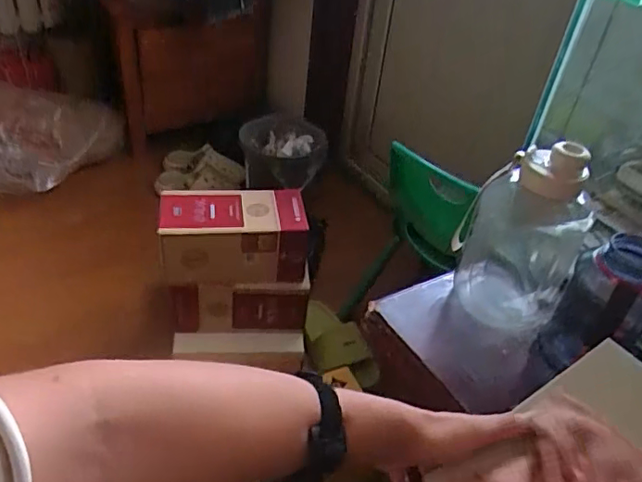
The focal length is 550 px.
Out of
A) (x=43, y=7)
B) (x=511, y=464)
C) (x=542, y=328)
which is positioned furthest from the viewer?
(x=43, y=7)

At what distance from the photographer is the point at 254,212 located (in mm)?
1031

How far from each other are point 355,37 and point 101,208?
38.31 inches

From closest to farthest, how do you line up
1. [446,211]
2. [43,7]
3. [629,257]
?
[629,257] < [446,211] < [43,7]

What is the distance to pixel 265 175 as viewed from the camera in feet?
4.728

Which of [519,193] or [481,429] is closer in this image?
[481,429]

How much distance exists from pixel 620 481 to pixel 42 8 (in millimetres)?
1737

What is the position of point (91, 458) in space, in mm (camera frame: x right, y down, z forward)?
(-109, 103, 257)

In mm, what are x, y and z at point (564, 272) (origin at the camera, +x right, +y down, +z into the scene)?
(277, 36, 638)

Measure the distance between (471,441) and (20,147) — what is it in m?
1.575

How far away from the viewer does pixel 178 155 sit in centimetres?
169.3

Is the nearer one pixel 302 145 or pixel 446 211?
pixel 446 211

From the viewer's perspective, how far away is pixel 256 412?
32.0 cm

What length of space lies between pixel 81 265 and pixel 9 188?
289mm

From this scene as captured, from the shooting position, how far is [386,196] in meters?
1.434

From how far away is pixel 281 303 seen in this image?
3.730ft

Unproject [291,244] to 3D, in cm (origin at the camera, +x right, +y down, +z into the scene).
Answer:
(-5.5, 0.6, 100.4)

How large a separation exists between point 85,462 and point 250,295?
86.1cm

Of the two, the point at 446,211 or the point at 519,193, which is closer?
the point at 519,193

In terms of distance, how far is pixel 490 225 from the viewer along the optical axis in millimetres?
666

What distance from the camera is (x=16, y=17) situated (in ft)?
5.006

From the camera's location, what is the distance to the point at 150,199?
1.489 m

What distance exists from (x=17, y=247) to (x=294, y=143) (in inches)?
31.77
